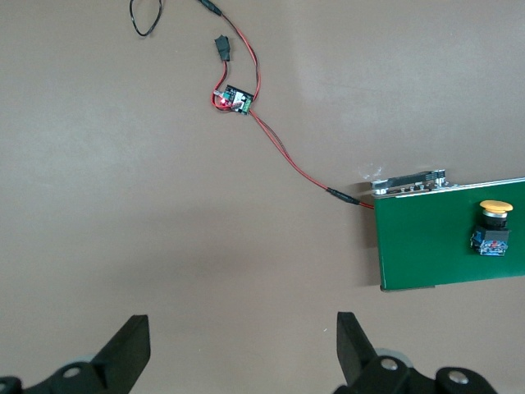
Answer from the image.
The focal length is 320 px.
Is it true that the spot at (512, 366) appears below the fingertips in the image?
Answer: Yes.
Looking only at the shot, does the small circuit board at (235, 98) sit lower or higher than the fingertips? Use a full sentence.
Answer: In the shot, the small circuit board at (235, 98) appears higher than the fingertips.
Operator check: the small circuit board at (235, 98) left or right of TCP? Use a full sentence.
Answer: With the gripper as reference, the small circuit board at (235, 98) sits to the left.
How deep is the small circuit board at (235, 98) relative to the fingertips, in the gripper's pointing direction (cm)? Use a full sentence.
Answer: Looking down the gripper's axis, the fingertips are behind the small circuit board at (235, 98) by 38.7 centimeters.
